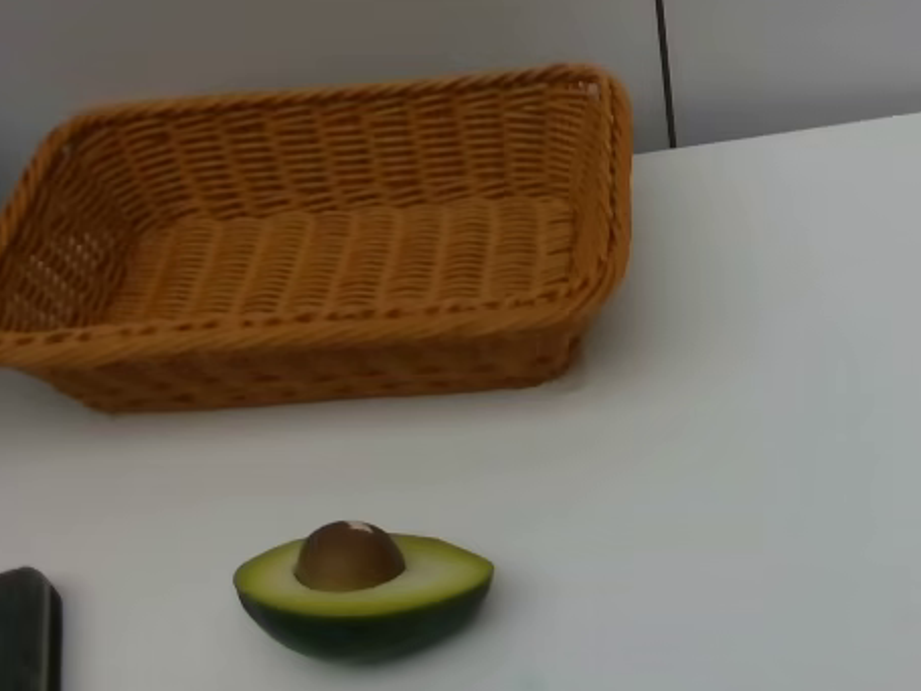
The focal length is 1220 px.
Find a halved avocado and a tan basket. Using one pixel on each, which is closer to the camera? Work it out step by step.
Halved avocado: at (387, 619), depth ≈ 42.7 cm
Tan basket: at (420, 238), depth ≈ 63.3 cm
Depths: 42.7 < 63.3
Answer: halved avocado
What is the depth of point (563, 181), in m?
0.636
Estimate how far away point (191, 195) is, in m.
0.645
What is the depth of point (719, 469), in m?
0.509
